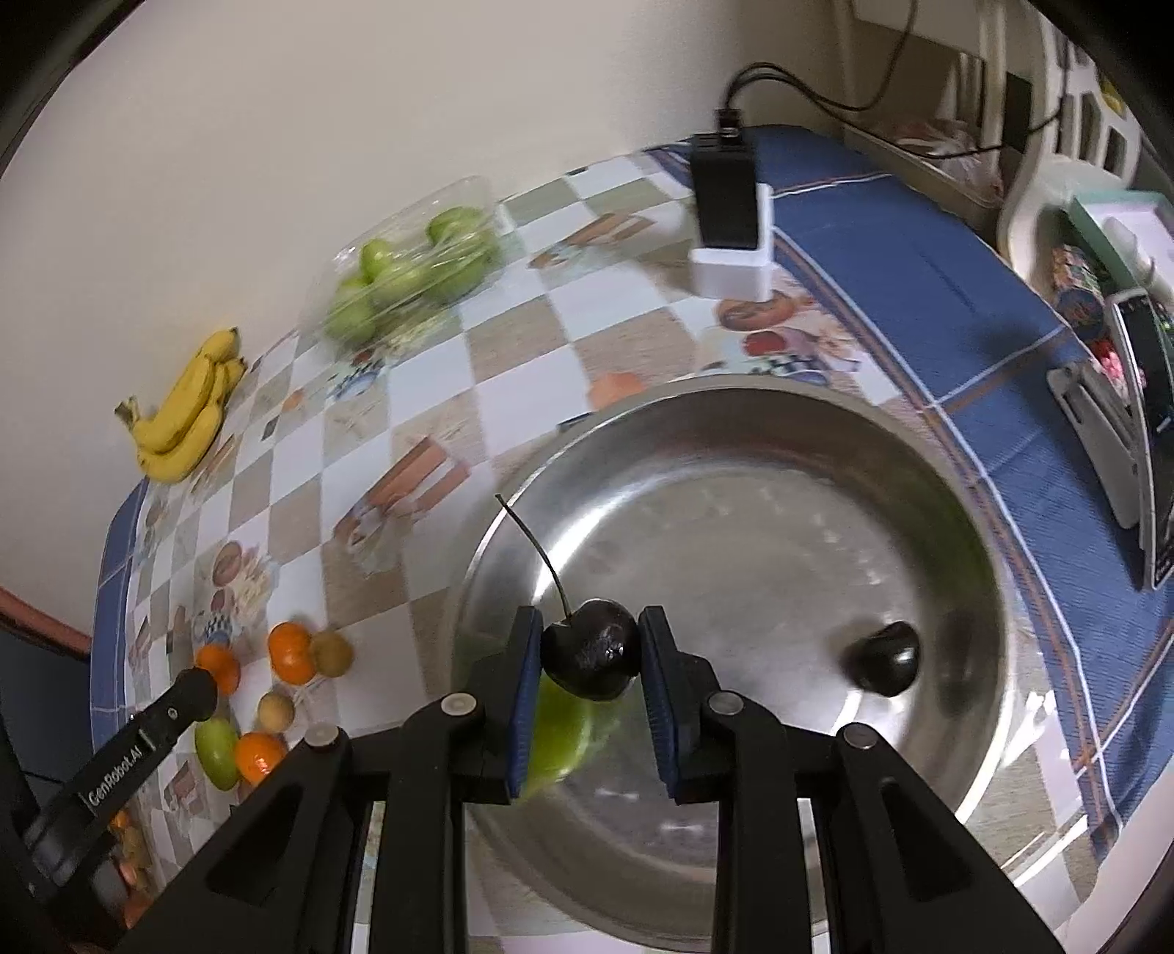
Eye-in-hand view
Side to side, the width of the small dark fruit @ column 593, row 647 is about 2.6 centimeters.
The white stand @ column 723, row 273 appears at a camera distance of 23.3 centimeters.
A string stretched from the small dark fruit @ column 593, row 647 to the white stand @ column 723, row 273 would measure 22.8 centimeters.
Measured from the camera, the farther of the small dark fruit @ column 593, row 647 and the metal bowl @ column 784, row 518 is the metal bowl.
